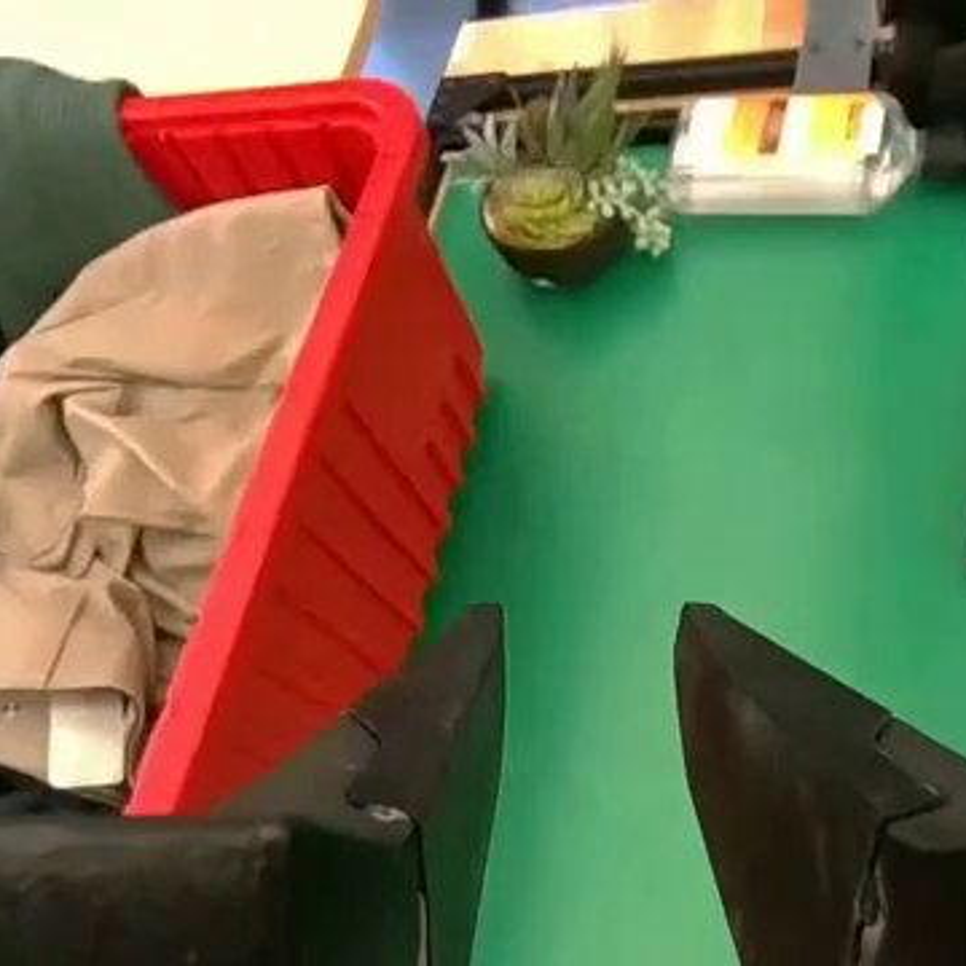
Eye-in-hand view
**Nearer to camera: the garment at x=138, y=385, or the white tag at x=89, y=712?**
the white tag

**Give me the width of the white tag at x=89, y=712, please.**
1.5 inches

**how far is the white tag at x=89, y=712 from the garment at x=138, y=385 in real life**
7.4 inches

